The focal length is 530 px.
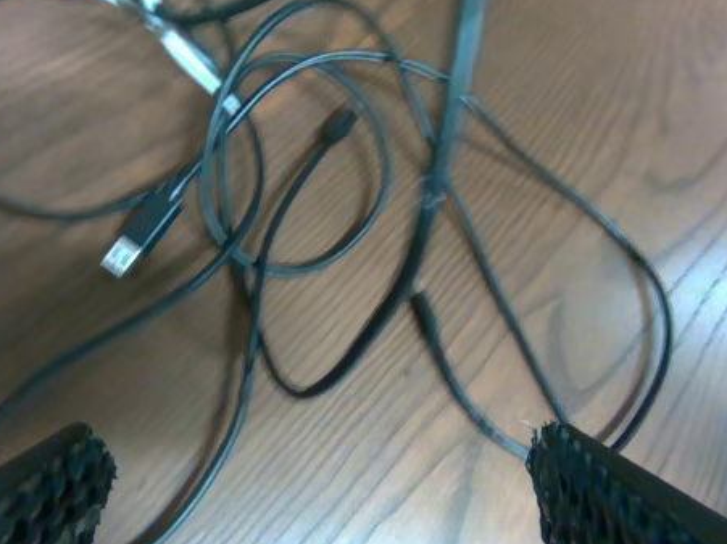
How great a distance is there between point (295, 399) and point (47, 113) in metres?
0.175

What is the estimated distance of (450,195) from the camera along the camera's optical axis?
0.977ft

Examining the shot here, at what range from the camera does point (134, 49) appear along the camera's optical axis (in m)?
0.258

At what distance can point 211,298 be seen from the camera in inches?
9.04

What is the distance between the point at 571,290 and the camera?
0.306 metres

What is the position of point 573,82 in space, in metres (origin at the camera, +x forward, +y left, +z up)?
(0.370, -0.143, 0.130)

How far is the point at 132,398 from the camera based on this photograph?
8.03 inches

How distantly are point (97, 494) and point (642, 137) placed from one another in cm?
39.5

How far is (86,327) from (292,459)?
0.102m

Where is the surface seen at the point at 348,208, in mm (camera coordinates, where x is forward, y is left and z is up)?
(271, 8, 33)

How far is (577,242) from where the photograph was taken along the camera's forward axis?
0.320 metres

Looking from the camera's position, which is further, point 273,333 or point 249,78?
point 249,78

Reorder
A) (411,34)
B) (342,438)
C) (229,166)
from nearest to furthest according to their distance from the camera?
(342,438), (229,166), (411,34)

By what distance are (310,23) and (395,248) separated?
5.75 inches

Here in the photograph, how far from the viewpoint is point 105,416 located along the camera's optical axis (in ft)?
0.650

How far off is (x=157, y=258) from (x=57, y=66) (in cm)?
11.0

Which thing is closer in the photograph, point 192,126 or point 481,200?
point 192,126

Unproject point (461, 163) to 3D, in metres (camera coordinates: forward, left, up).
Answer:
(0.309, -0.056, 0.063)

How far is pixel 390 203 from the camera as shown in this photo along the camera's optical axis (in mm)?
281

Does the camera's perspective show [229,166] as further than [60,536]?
Yes

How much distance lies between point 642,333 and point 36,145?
1.095 feet

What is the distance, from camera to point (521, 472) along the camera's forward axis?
25.6cm

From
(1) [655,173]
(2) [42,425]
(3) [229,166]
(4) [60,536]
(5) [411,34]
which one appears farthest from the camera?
(1) [655,173]
